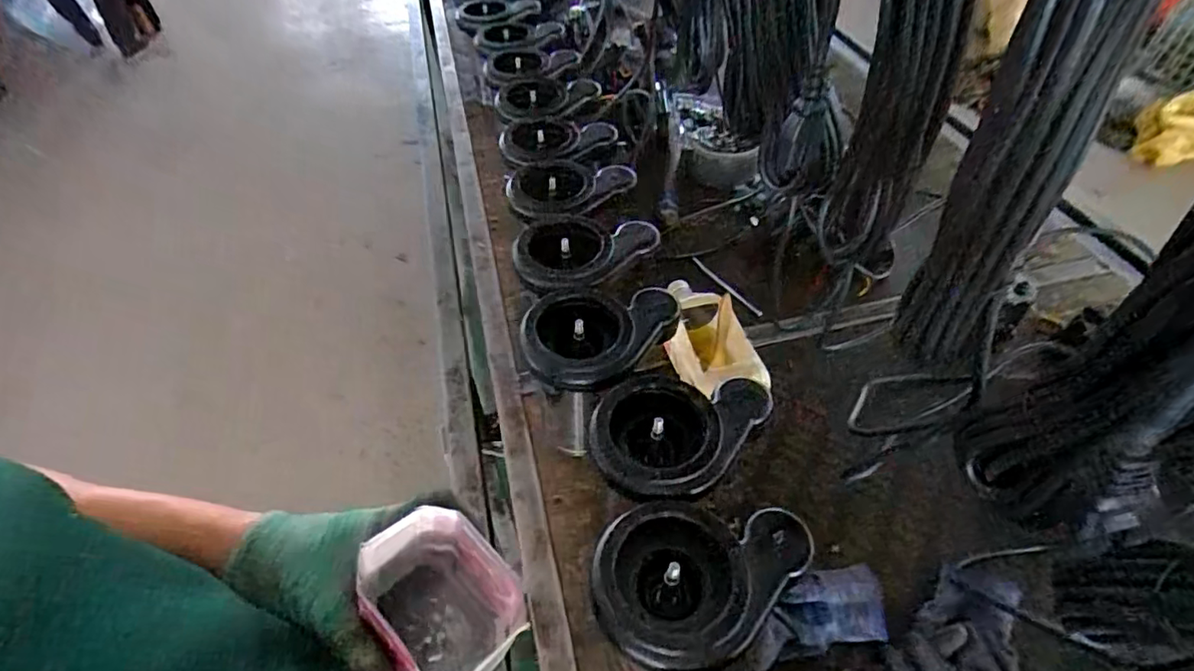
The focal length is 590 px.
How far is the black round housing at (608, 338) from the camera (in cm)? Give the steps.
Opposite edges: (519, 334), (674, 326)
Actual size ≈ 15.9 cm
Size in pixels = √((674 - 519)² + (334 - 326)²) = 155 px
Distance from the camera = focal length × actual size / size in pixels = 590 × 15.9 / 155 = 60.5 cm
